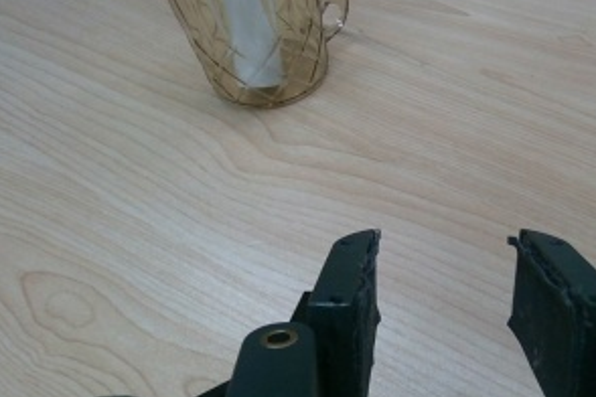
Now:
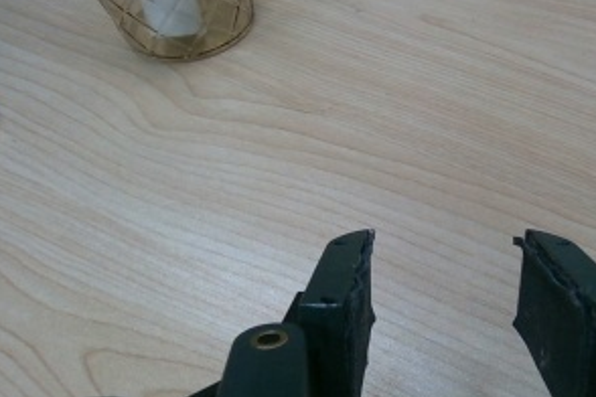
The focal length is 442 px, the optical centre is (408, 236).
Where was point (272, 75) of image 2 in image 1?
[346, 124]
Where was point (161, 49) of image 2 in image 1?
[245, 98]
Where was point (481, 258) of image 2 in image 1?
hidden
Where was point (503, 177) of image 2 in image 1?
[565, 230]
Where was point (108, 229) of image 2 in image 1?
[202, 266]
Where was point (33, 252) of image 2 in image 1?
[137, 284]
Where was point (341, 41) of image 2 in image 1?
[408, 93]
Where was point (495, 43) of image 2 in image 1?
[553, 99]
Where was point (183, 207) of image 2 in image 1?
[269, 247]
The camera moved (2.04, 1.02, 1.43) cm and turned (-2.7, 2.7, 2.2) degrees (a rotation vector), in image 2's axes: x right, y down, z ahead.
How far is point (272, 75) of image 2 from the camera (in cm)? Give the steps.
In image 1: (346, 124)
Lens distortion: small
With the camera's turn undone = (346, 124) rotated by (2.7, -2.7, -2.2) degrees = (319, 103)
Parallax in x = 319 - 272 = 47 px
Pixels from centre = 319 - 408 = -89 px
Depth = (focal length * move right - pixels from centre * move ahead) / parallax = (442 * 2.04 - (-89) * 1.43) / 47 = (901.68 - (-127.27)) / 47 = 1028.95 / 47 = 21.9 cm
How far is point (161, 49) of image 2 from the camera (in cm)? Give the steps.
In image 1: (245, 98)
Lens distortion: small
With the camera's turn undone = (245, 98) rotated by (2.7, -2.7, -2.2) degrees = (212, 79)
Parallax in x = 212 - 161 = 51 px
Pixels from centre = 212 - 408 = -196 px
Depth = (focal length * move right - pixels from centre * move ahead) / parallax = (442 * 2.04 - (-196) * 1.43) / 51 = (901.68 - (-280.28)) / 51 = 1181.96 / 51 = 23.2 cm
